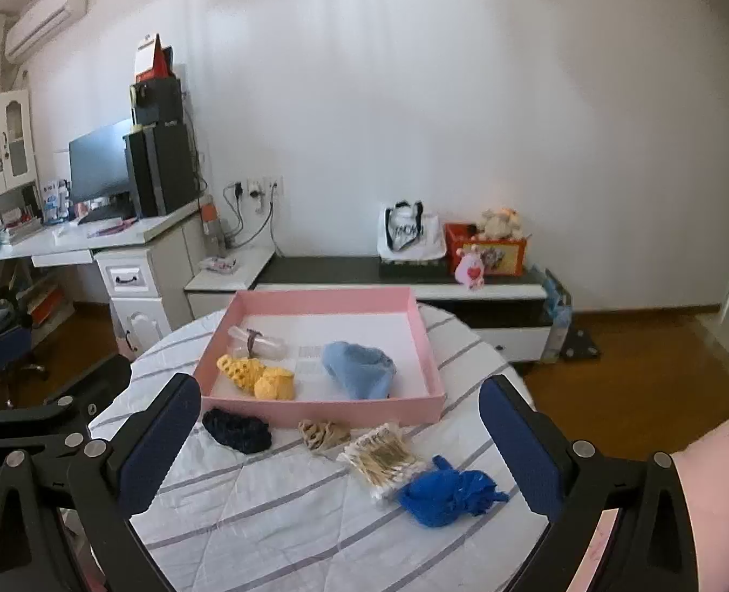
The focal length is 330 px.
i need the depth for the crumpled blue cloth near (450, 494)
Approximately 23.6cm

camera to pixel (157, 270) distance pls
Approximately 105.1cm

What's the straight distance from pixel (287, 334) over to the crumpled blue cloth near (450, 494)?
Approximately 34.3cm

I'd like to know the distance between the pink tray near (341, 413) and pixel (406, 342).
Approximately 18.1cm

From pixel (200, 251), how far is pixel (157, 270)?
Approximately 32.6cm

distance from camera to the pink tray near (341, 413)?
Approximately 33.4cm

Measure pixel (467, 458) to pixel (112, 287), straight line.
Approximately 136.1cm

